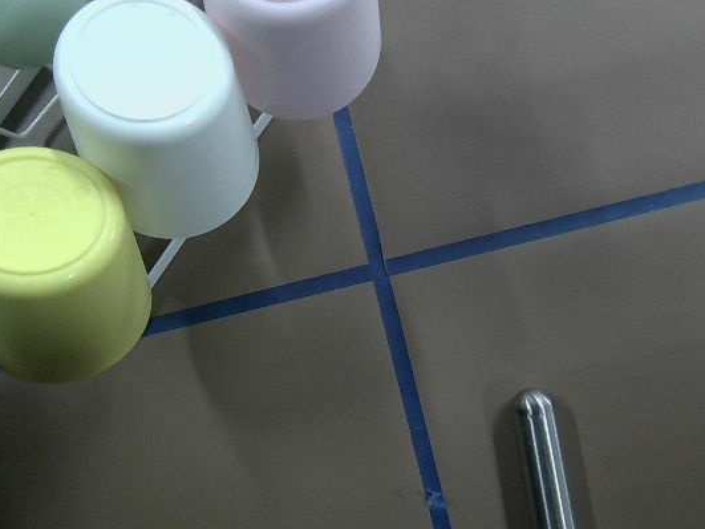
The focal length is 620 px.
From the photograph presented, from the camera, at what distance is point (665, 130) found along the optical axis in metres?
0.345

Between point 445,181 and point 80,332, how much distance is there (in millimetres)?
208

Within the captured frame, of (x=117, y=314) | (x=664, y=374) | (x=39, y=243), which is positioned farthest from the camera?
(x=664, y=374)

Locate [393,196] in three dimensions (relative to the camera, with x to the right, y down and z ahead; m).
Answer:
(0.023, -0.039, 0.352)

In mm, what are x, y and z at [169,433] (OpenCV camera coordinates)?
(-104, 97, 355)

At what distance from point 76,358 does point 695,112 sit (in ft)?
1.117

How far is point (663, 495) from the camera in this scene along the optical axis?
33.9 centimetres

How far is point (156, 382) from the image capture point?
356 millimetres

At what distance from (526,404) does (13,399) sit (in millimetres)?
290

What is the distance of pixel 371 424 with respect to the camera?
34.9cm

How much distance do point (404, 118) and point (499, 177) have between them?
0.209 ft

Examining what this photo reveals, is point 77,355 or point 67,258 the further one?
point 77,355

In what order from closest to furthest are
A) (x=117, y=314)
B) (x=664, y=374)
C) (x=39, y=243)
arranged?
(x=39, y=243) < (x=117, y=314) < (x=664, y=374)

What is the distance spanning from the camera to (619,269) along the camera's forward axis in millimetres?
344

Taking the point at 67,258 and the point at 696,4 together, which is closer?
the point at 67,258

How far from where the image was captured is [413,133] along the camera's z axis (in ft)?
1.156

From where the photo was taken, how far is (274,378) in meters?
0.353

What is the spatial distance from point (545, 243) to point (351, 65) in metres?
0.162

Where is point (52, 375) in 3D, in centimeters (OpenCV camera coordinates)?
(-11.8, 4.4, 24.8)

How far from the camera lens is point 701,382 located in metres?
0.340

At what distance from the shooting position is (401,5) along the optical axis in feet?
1.164

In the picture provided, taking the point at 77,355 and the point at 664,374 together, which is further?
the point at 664,374

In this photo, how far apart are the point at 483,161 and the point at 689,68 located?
0.421 ft
